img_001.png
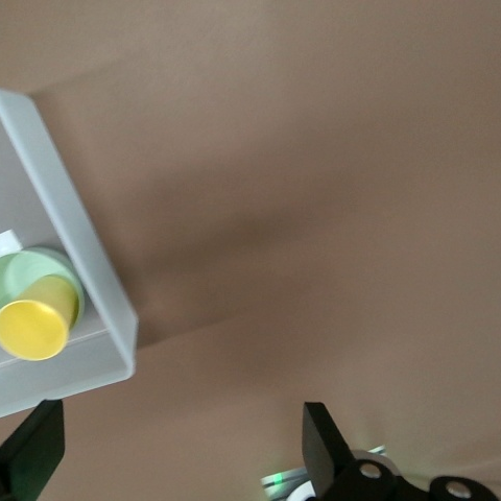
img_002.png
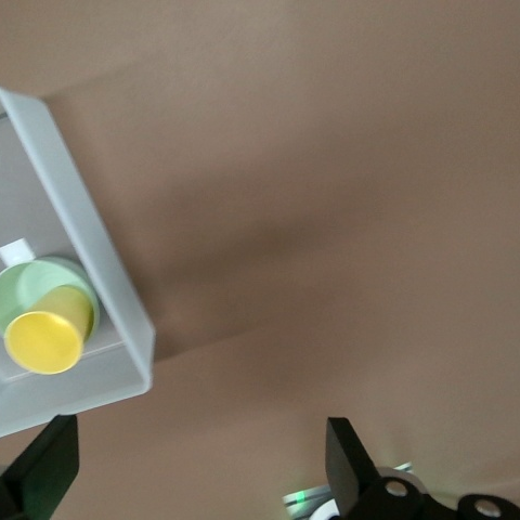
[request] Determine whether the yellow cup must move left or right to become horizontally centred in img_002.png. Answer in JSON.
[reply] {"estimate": "right"}
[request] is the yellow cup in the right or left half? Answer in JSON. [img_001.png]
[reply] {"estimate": "left"}
